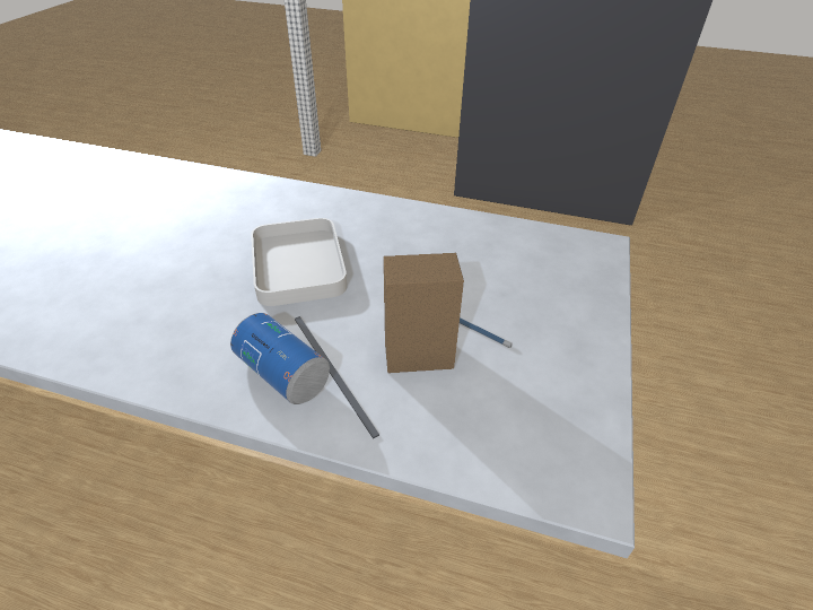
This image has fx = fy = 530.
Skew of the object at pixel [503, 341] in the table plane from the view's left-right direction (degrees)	36°
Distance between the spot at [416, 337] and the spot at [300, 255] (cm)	31.2 cm
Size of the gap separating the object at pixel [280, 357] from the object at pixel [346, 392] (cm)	1.5 cm
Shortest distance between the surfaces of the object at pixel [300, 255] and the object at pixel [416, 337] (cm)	12.4 cm
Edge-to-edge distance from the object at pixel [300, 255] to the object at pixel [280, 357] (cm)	6.9 cm
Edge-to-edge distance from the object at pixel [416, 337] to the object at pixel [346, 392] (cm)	5.6 cm
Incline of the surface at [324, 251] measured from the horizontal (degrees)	0°
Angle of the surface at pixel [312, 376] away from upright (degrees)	0°
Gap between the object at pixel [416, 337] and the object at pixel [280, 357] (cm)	7.3 cm
